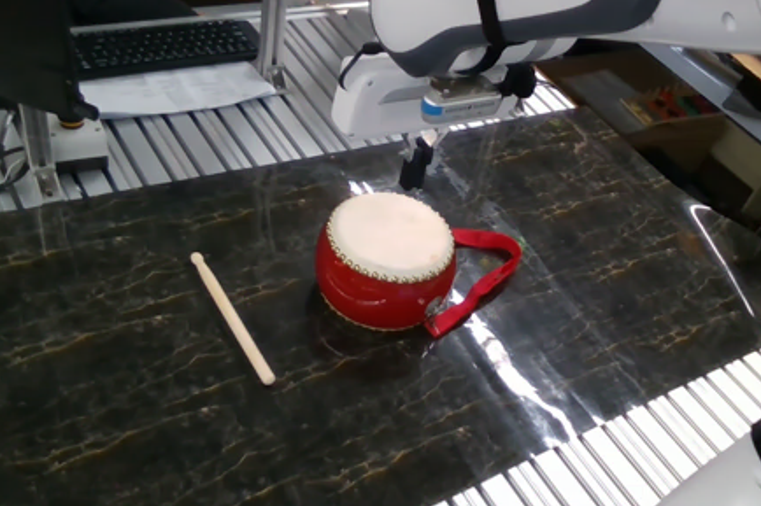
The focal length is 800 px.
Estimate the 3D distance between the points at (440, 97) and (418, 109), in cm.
2.7
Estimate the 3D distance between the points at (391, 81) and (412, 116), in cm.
5.4
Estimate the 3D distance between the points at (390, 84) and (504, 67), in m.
0.123
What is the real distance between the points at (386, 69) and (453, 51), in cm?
18.0
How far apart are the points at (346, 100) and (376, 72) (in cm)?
4.0
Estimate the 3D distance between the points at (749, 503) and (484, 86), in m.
0.491
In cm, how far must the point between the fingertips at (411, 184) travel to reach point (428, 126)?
9.3
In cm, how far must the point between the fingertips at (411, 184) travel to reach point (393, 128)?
11.0
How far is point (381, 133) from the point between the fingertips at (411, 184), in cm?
11.3
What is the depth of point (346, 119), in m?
0.744
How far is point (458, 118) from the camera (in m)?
0.817
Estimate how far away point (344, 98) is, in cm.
74.0
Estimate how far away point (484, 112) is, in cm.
83.3
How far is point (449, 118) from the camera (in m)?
0.810
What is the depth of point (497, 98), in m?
0.828
